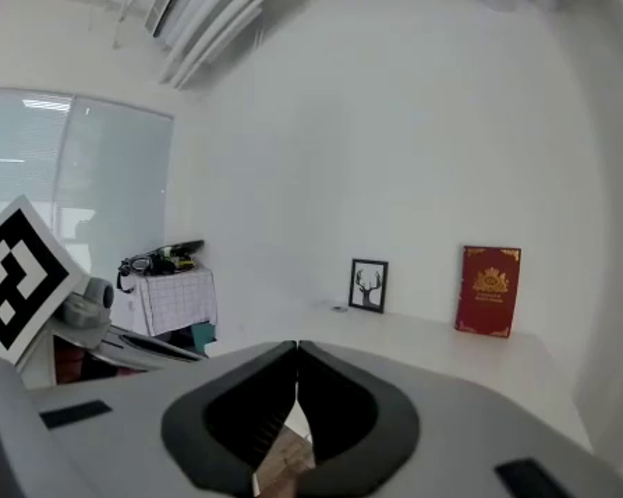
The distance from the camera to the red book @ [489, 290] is 50.2 cm.
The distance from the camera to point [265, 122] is 114.4 cm.
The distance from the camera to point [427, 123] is 61.8 cm.
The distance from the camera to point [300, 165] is 98.6 cm.
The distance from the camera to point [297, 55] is 95.8 cm.
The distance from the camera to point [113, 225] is 148.8 cm.
